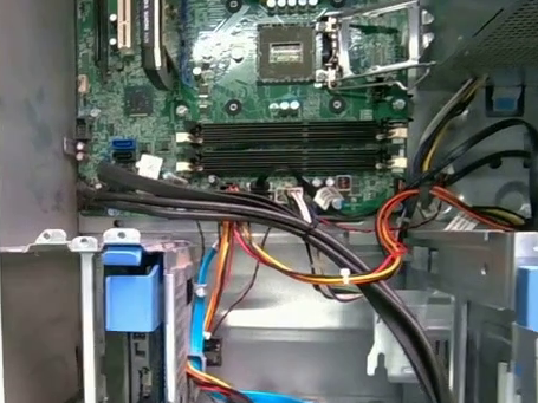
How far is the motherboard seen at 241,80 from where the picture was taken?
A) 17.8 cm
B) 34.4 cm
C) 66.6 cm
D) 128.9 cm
B
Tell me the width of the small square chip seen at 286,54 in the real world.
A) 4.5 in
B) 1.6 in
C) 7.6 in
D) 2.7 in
B
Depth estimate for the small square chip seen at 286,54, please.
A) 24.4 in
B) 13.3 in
B
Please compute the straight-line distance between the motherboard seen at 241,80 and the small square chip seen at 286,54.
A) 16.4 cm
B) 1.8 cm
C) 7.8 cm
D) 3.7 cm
D
